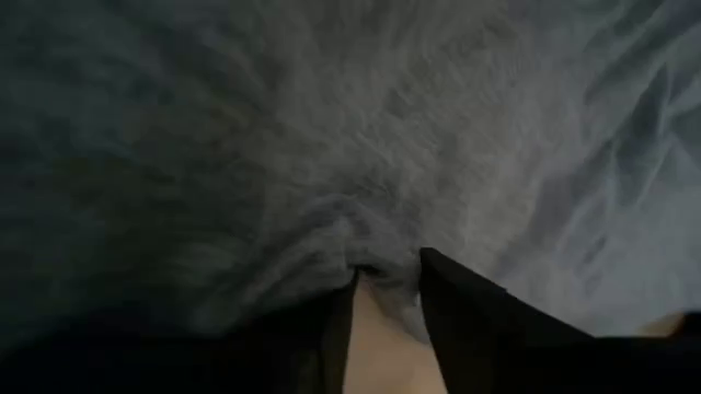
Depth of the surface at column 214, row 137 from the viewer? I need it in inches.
3.1 in
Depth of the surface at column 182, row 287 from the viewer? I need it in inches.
3.0 in
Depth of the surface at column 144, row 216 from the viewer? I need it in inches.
2.9 in
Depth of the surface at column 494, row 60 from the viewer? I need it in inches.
4.3 in
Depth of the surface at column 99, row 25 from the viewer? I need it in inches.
2.7 in
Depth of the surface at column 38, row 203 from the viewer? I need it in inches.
2.6 in
